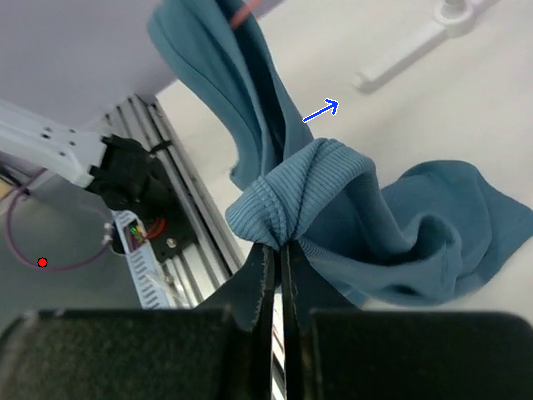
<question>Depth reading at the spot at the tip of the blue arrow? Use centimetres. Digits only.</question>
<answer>58.4</answer>
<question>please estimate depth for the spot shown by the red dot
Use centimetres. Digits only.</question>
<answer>68.7</answer>
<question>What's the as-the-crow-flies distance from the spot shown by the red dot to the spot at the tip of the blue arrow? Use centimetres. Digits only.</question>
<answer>57.9</answer>
